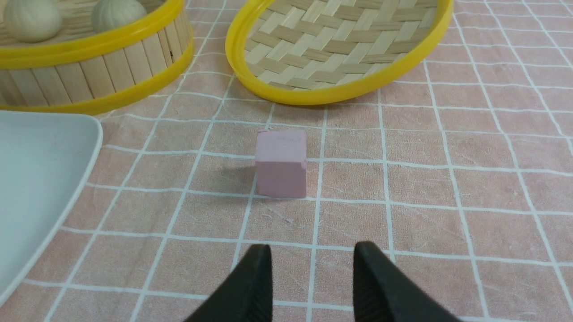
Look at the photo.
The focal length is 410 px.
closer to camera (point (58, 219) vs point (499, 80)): point (58, 219)
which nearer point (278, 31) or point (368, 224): point (368, 224)
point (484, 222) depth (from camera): 26.7cm
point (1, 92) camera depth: 34.3cm
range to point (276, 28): 44.2cm
